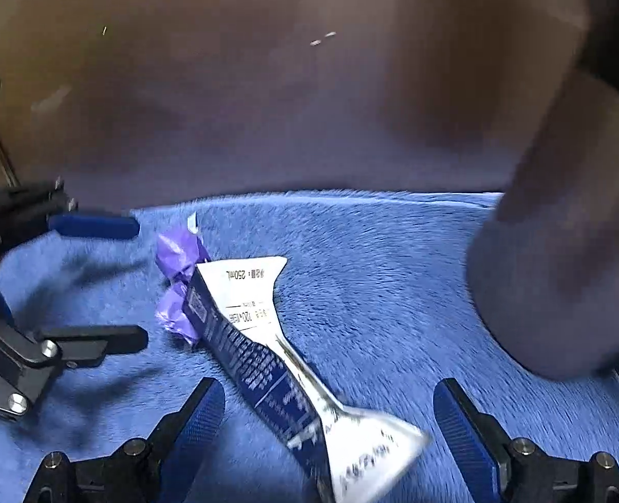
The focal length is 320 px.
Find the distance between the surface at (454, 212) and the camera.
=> I'd estimate 24.4 cm.
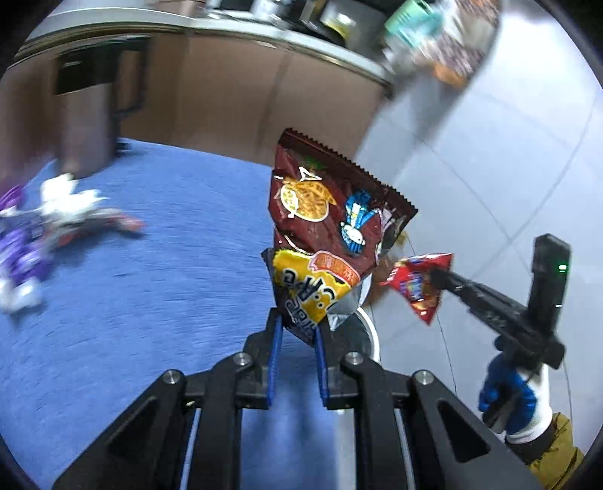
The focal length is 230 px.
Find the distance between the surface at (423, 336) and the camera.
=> I'd estimate 59.2 cm.
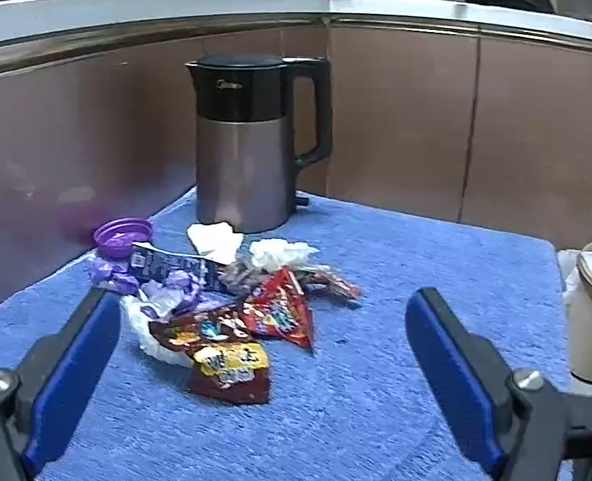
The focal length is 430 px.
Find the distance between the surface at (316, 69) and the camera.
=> I'd estimate 54.7 cm.
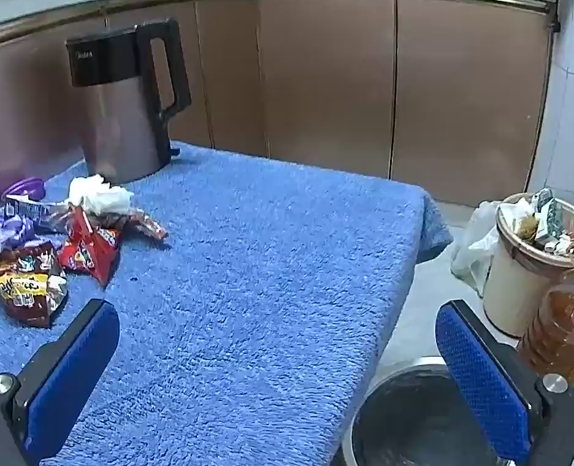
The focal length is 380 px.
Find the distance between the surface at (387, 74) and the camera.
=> I'd estimate 99.4 cm.
